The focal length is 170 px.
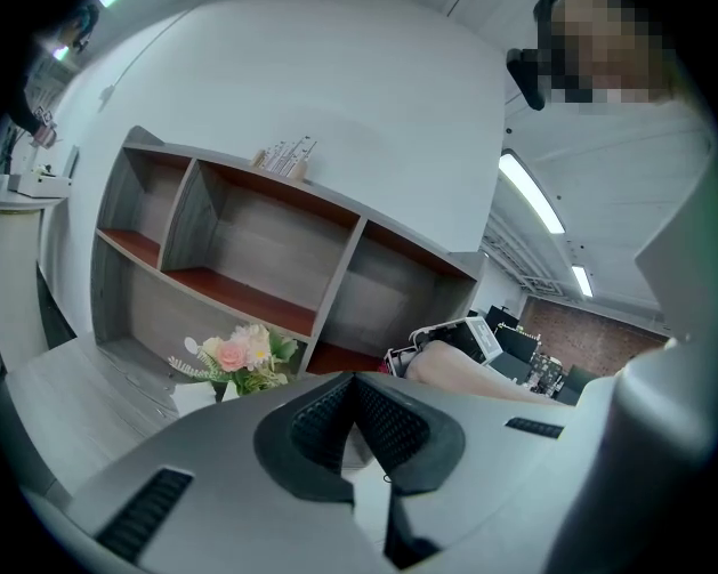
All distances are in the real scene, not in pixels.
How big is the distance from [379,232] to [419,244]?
7.3cm

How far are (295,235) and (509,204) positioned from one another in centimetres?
298.3

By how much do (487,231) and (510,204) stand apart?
106.1cm

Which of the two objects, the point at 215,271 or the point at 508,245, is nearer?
the point at 215,271

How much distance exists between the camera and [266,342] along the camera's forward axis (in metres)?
0.212

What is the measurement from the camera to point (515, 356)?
62.90 inches

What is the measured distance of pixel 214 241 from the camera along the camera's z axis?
0.322 metres

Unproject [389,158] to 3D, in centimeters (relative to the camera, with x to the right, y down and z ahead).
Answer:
(7.5, -31.6, 35.9)

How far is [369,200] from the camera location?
0.369 m

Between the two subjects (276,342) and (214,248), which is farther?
(214,248)

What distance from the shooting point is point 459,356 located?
173 millimetres

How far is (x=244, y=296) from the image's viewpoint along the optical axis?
296mm

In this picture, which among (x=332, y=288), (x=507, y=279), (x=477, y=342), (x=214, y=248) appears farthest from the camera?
(x=507, y=279)

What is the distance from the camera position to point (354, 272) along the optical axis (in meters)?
0.392

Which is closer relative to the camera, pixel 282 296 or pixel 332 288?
pixel 332 288

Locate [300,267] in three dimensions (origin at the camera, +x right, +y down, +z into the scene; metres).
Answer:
(-0.129, -0.043, 0.369)

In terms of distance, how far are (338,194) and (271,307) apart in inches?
10.82

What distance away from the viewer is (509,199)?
1.781 m

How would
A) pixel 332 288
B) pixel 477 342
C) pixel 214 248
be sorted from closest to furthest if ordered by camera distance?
pixel 477 342
pixel 332 288
pixel 214 248

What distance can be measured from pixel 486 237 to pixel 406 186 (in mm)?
3826

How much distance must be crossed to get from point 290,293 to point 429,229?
0.371 metres

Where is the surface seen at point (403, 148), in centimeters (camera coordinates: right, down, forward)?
(11.2, -35.0, 35.9)

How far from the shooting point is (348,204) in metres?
0.242
